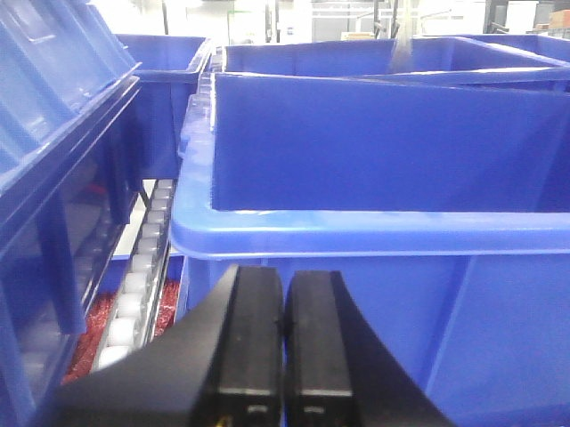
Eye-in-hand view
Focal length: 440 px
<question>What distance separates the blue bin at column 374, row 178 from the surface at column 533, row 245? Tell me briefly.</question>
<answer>About 35 cm apart.</answer>
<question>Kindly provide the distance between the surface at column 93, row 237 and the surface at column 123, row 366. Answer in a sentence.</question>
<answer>They're about 39 cm apart.</answer>
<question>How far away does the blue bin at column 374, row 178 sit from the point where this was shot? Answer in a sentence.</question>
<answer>I'd estimate 56 cm.</answer>
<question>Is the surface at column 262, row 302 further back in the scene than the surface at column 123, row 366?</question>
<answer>Yes.</answer>
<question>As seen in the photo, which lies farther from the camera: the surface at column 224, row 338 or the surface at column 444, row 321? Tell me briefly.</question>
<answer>The surface at column 444, row 321, by depth.</answer>
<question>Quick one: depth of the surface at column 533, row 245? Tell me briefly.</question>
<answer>Roughly 21 cm from the viewpoint.</answer>
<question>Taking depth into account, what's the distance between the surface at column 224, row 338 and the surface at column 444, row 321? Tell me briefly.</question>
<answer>About 19 cm, straight-line.</answer>
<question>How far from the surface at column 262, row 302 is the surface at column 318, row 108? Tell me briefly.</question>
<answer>Close to 43 cm.</answer>
